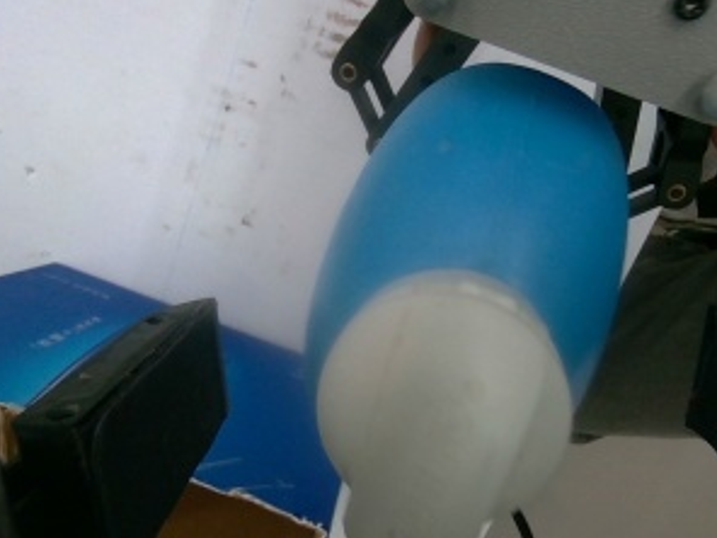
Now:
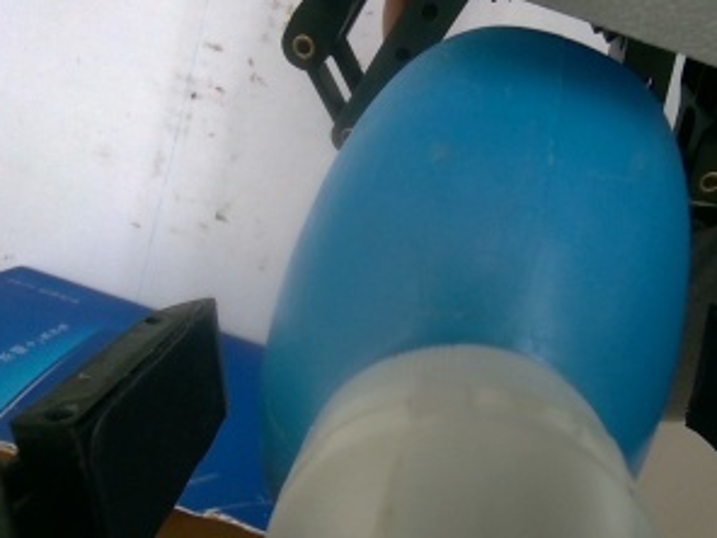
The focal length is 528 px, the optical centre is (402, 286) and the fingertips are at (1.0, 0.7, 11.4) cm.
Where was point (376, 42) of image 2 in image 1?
[406, 71]
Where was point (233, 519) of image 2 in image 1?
[256, 499]
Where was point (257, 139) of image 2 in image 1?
[285, 150]
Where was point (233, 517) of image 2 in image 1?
[256, 496]
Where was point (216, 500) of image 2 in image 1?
[239, 481]
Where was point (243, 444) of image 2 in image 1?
[264, 434]
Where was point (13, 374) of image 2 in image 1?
[53, 358]
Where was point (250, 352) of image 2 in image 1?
[276, 355]
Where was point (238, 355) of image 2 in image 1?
[258, 357]
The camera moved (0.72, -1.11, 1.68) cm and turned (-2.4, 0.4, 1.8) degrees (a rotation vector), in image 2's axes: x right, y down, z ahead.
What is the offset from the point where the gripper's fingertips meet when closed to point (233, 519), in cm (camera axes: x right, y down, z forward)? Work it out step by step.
Match in image 1: (256, 499)
Lens distortion: small
With the camera's turn undone = (256, 499) rotated by (2.4, -0.4, -1.8) degrees = (261, 479)
Disparity in y = 479 - 519 = -40 px
Pixels from centre = 479 - 286 = 193 px
Depth = (focal length * move down - pixels from centre * move ahead) / disparity = (528 * (-1.11) - 193 * 1.68) / (-40) = (-586.08 - 324.24) / (-40) = -910.32 / (-40) = 22.8 cm
Right of the camera: about -7.4 cm
Down from the camera: about 10.2 cm
Offset = (right, down, depth) - fingertips = (-7.4, 10.2, 22.8) - (1.0, 0.7, 11.4) = (-8.4, 9.5, 11.4) cm
If I closed now, would that point be between the fingertips? no
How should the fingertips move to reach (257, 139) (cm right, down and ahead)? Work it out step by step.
Match in image 1: (285, 150)
Lens distortion: small
With the camera's turn undone = (285, 150) rotated by (2.4, -0.4, -1.8) degrees = (275, 130)
Disparity in x = 275 - 257 = 18 px
Pixels from centre = 275 - 402 = -127 px
Depth = (focal length * move right - pixels from centre * move ahead) / disparity = (528 * 0.72 - (-127) * 1.68) / 18 = (380.16 - (-213.36)) / 18 = 593.52 / 18 = 33.0 cm
Right of the camera = (x - centre x) * depth / focal length = (257 - 402) * 33.0 / 528 = -9.1 cm
Down from the camera = (y - centre y) * depth / focal length = (139 - 286) * 33.0 / 528 = -9.2 cm
Offset = (right, down, depth) - fingertips = (-9.1, -9.2, 33.0) - (1.0, 0.7, 11.4) = (-10.1, -9.9, 21.6) cm
If I closed now, would that point be between the fingertips? no
